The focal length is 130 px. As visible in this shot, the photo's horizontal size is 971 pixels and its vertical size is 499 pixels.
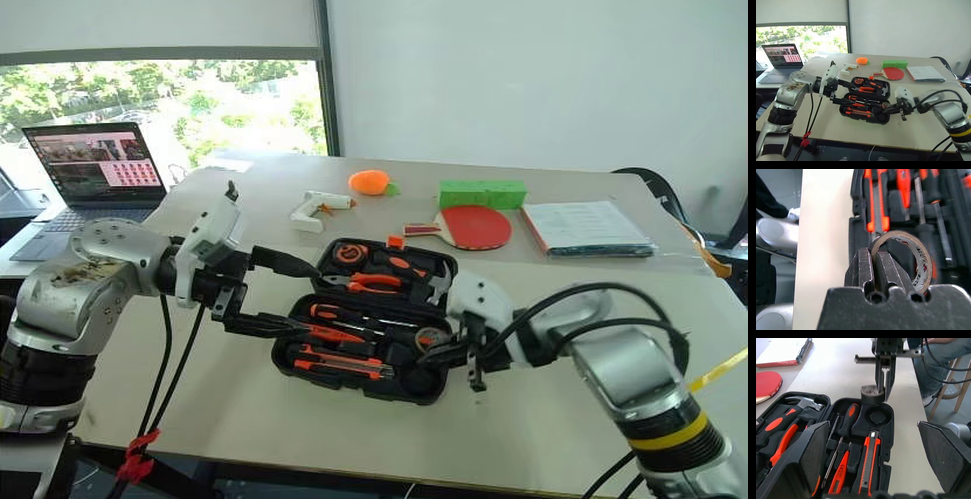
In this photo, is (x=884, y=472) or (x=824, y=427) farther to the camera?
(x=884, y=472)

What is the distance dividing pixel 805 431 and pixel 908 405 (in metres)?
0.270

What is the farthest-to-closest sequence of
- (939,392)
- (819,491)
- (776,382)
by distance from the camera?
(939,392)
(776,382)
(819,491)

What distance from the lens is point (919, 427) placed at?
10.2cm

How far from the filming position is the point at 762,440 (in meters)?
0.243

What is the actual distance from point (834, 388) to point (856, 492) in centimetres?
27.1

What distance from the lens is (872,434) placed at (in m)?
0.251

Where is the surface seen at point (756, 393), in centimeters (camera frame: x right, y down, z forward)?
(-30.1, -7.0, 36.6)

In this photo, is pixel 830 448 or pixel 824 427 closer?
pixel 824 427

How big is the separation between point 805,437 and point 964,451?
78 millimetres

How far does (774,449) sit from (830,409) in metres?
0.126

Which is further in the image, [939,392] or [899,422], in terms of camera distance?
[939,392]

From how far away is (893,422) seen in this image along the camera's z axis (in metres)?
0.261

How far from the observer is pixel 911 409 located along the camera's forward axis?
30.0 cm

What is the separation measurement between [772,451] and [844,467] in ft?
0.431

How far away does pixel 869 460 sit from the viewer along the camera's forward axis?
0.728ft

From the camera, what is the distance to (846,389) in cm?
36.4

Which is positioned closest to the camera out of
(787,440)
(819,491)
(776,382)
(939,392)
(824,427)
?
(824,427)

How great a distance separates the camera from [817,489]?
197mm

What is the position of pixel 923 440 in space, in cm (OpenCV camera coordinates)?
(4.3, 1.6, 9.6)

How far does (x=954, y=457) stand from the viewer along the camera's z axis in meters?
0.064

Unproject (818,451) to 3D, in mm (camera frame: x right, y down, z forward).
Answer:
(-26, 19, 77)

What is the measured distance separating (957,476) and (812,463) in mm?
71
